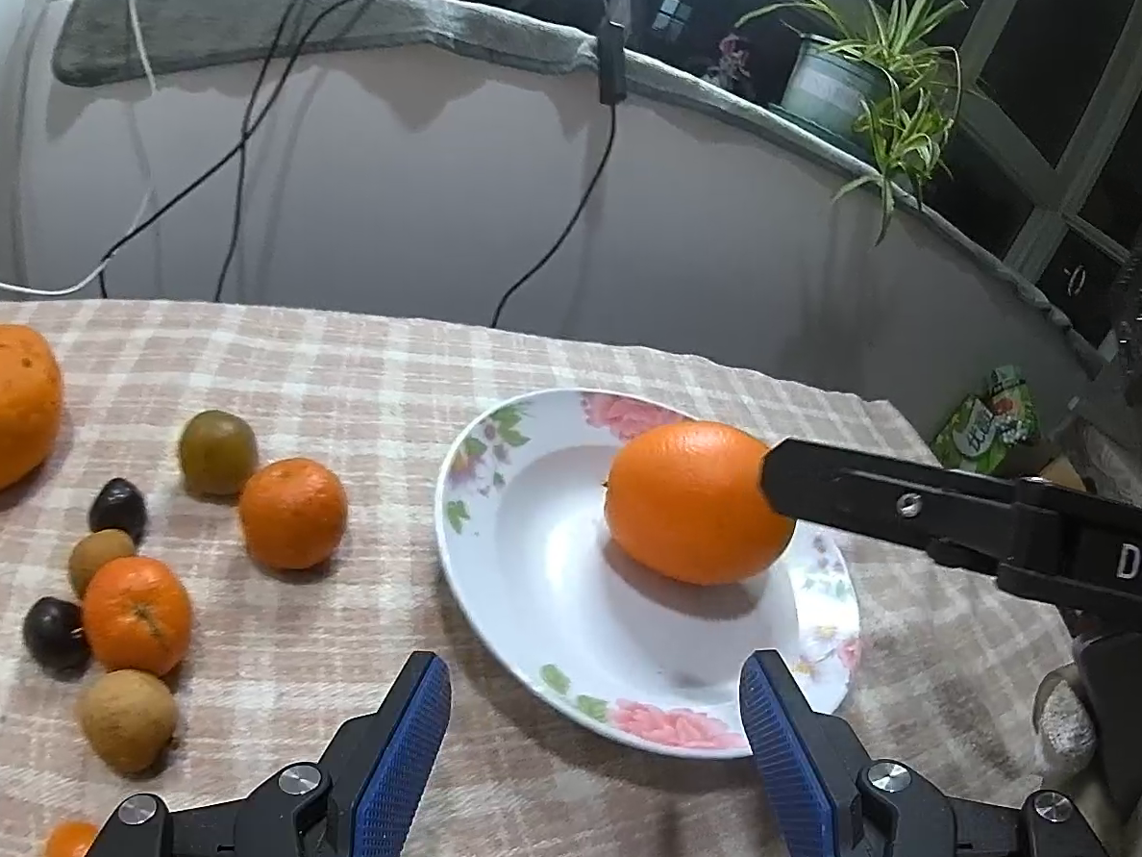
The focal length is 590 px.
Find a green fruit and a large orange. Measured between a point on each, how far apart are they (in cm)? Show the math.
Green fruit: at (216, 449), depth: about 18.3 cm
Large orange: at (686, 510), depth: about 20.9 cm
Offset in the image plane: about 17.2 cm
Depth offset = 20.9 - 18.3 = 2.6 cm
Straight-line distance = sqrt(offset in the image plane^2 + depth offset^2) = sqrt(17.2^2 + 2.6^2) = 17.4 cm
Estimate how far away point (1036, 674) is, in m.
0.30
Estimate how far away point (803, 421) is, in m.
0.42
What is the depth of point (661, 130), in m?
0.42
